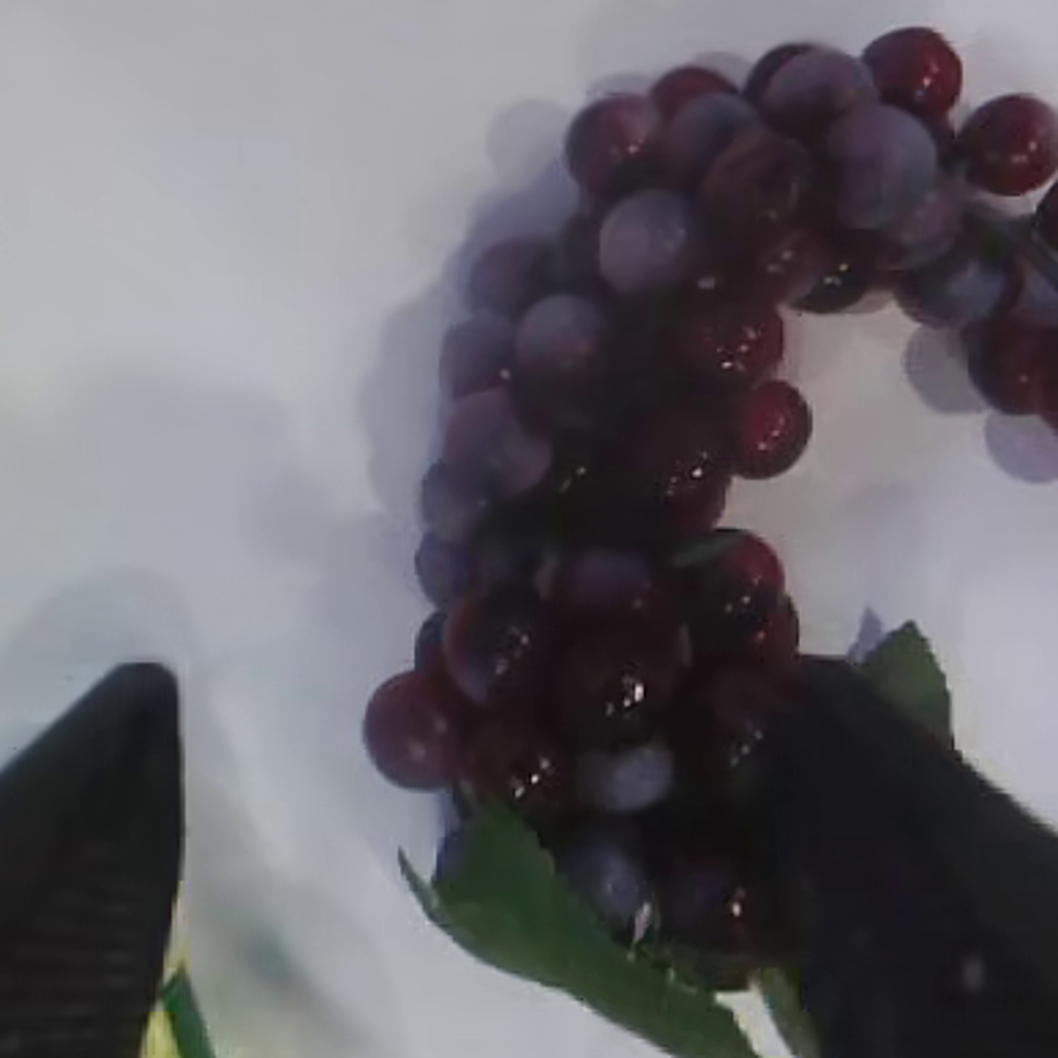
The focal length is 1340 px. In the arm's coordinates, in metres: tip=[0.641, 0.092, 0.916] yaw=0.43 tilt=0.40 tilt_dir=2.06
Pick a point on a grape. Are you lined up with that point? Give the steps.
Grape: pixel (1013, 137)
Spot straight below the gripper: (485, 646)
Error right in the image: about 0.091 m
Error up in the image: about 0.087 m
Image right, in the arm's axes = (cos(yaw), sin(yaw)) = (cos(0.43), sin(0.43)) = (0.909, 0.417)
Image up, in the arm's axes = (-sin(yaw), cos(yaw)) = (-0.417, 0.909)
Move = error right * image right + error up * image up = 0.091 * (0.909, 0.417) + 0.087 * (-0.417, 0.909) = (0.046, 0.117) m
New position = tip + move = (0.641, 0.092) + (0.046, 0.117) = (0.687, 0.209) m
Length of the move = sqrt(0.046^2 + 0.117^2) = 0.126 m
Lined up (within 0.02 m)? 0.126 >= 0.02, so no
